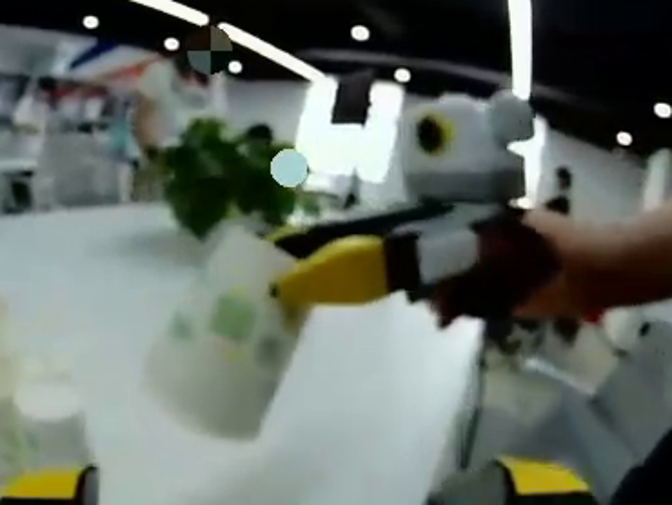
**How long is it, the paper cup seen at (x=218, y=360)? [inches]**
3.3 inches

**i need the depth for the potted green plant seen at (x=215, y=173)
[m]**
0.698 meters

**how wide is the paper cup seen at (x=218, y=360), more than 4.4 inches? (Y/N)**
N

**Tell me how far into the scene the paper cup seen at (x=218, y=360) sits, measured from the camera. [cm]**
15.9 centimeters

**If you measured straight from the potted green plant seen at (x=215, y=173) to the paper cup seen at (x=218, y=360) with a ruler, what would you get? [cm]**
61.1 centimeters

